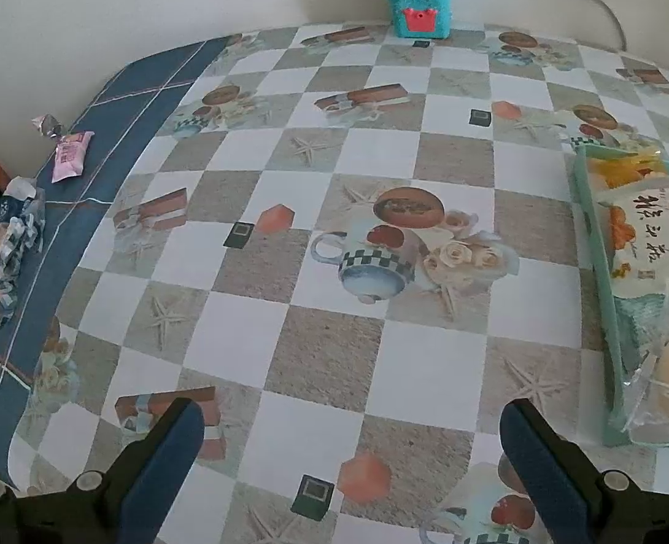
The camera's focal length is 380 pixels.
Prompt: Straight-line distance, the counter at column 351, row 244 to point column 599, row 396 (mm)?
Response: 202

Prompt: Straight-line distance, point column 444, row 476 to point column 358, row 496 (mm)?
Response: 51

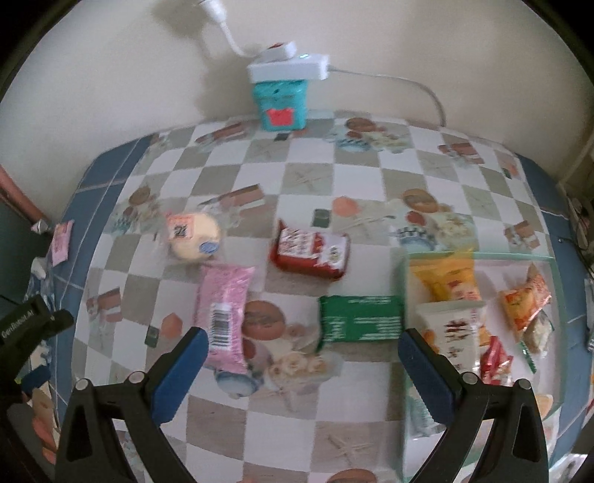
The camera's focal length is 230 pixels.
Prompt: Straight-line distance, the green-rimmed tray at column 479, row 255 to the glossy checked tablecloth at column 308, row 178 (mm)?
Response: 234

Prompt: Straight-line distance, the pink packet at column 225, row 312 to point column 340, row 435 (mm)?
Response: 160

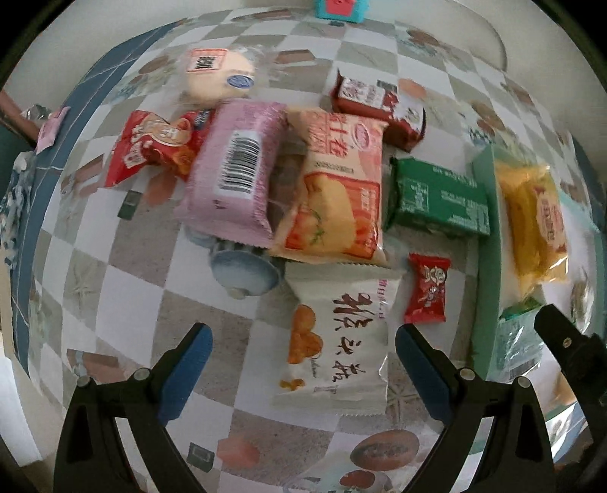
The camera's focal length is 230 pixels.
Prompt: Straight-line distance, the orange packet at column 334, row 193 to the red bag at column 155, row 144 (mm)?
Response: 116

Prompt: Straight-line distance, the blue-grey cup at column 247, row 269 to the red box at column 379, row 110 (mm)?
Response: 139

